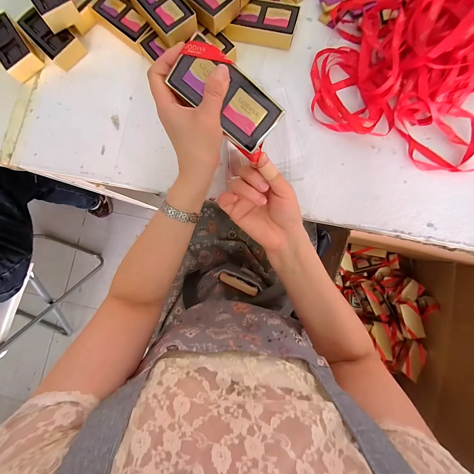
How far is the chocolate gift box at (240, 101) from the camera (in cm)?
25.1
